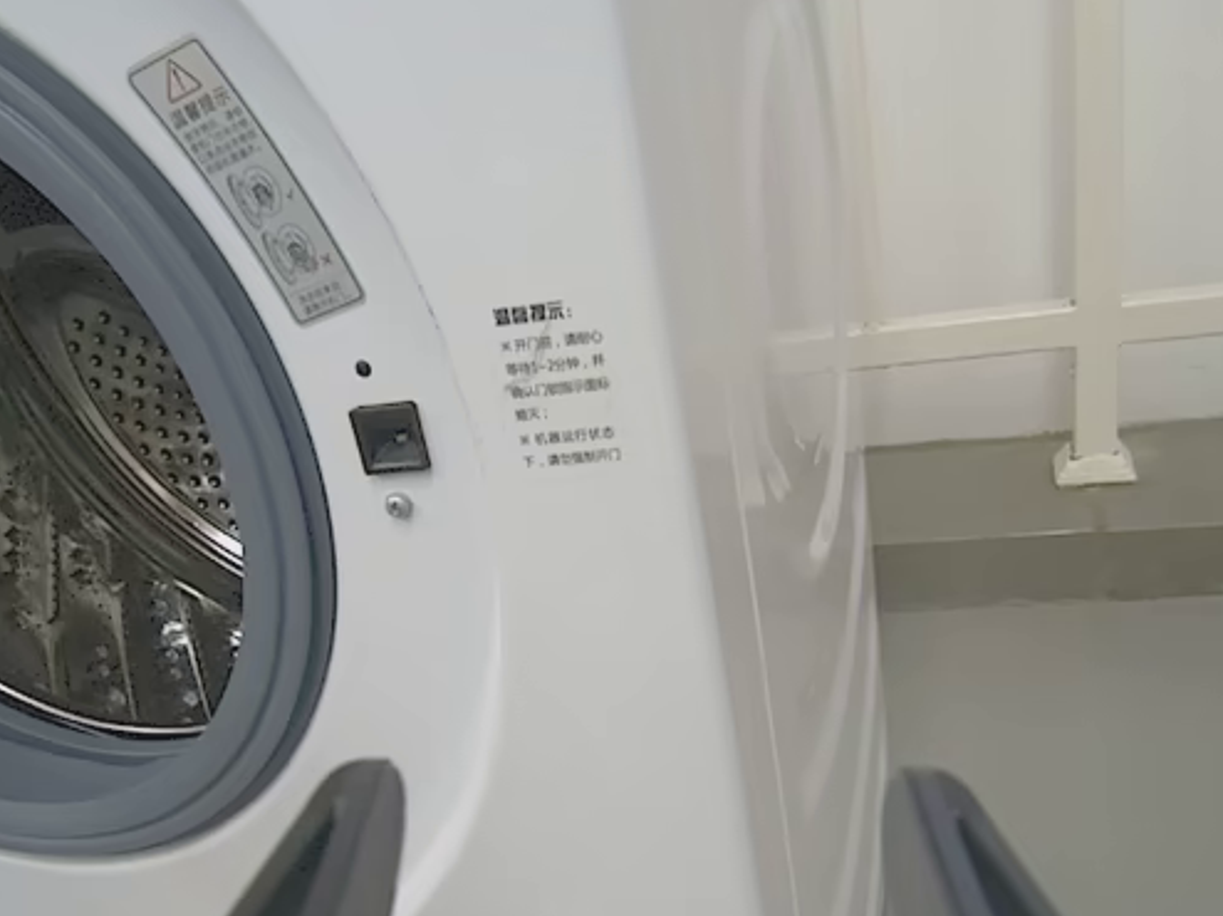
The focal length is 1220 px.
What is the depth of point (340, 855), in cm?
8.5
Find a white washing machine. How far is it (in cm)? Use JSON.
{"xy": [139, 221], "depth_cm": 34.4}
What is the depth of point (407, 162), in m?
0.301
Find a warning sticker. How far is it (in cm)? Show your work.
Position in the image: (181, 85)
Edge pixels: (163, 56), (338, 307)
Span in pixels = √((338 − 163)² + (307 − 56)²) = 306 px
Real span ≈ 7.9 cm
Depth = focal length × real span / span in pixels = 1220 × 7.9 / 306 = 31.5 cm
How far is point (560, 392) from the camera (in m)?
0.320
